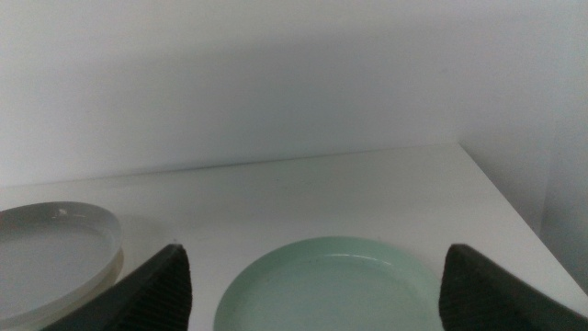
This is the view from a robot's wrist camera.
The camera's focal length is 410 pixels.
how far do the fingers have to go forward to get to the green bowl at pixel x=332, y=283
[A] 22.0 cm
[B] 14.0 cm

A

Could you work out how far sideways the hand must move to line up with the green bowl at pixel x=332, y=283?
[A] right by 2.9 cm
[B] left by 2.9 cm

A

